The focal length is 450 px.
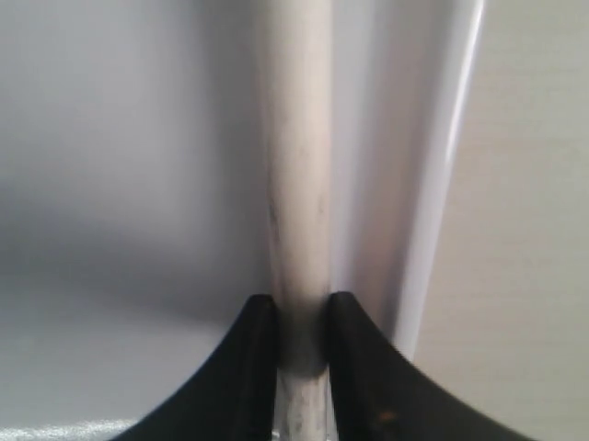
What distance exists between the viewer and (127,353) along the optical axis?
0.456 feet

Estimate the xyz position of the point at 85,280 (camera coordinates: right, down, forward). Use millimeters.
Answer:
(-58, 22, 128)

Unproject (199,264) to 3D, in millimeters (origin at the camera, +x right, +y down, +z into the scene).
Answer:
(-26, 17, 124)

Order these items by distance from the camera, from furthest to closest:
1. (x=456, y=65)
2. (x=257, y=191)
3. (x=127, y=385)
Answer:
(x=127, y=385) → (x=257, y=191) → (x=456, y=65)

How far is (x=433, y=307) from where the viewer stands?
0.411 feet

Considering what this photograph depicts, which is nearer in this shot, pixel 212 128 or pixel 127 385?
pixel 212 128

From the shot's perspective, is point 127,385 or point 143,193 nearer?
point 143,193

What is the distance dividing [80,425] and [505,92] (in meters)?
0.163

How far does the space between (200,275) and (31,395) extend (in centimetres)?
7.7

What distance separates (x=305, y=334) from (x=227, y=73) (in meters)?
0.062

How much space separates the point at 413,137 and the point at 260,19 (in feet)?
0.134

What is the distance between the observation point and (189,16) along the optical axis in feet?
0.317

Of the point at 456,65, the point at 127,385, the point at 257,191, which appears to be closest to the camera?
the point at 456,65

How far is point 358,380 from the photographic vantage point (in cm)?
7.7

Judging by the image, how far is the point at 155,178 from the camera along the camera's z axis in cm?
11.3

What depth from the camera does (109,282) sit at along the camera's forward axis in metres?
0.128

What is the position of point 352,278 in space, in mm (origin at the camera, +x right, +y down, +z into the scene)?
(16, 20, 121)

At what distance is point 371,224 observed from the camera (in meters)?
0.113

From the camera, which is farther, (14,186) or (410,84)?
(14,186)

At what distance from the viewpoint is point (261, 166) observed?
0.110 m

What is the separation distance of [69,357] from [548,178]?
0.472ft

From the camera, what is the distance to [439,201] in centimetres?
10.8

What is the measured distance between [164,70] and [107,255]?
54 mm
